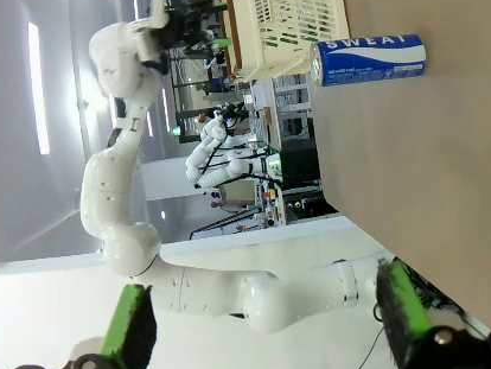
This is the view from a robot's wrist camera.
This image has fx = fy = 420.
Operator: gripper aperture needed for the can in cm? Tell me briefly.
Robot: The can is roughly 4.9 cm across.
